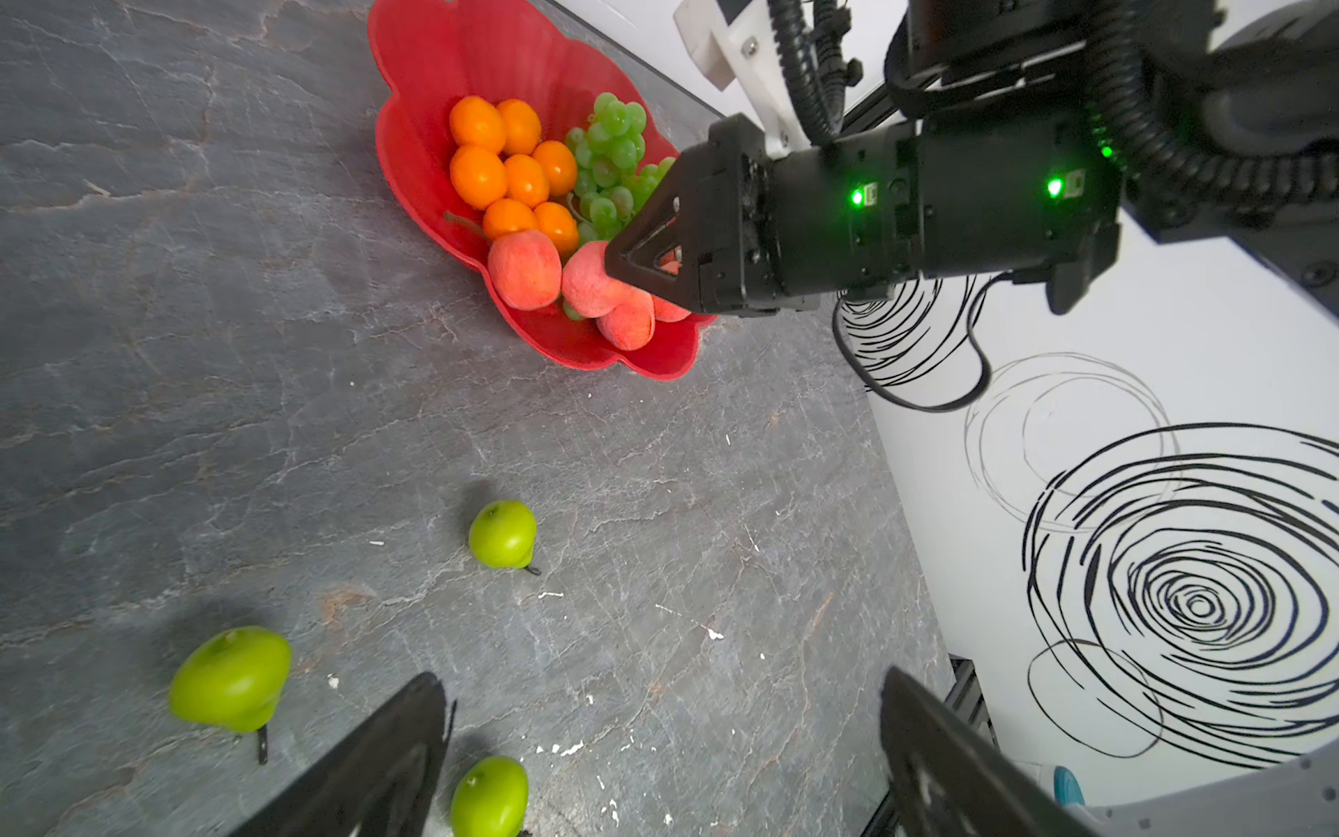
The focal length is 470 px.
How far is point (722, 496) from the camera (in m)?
0.386
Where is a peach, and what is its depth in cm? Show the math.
Position in the image: (523, 257)
Edge pixels: (493, 281), (559, 259)
Size in pixels = sqrt((559 - 493)**2 + (281 - 259)**2) = 70 px
True size ~ 3.8 cm
Distance from the camera = focal length * true size / size in pixels = 470 * 3.8 / 70 = 25.5 cm
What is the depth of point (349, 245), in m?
0.242
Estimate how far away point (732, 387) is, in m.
0.440
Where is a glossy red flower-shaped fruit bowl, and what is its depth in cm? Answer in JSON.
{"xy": [448, 47], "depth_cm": 27.3}
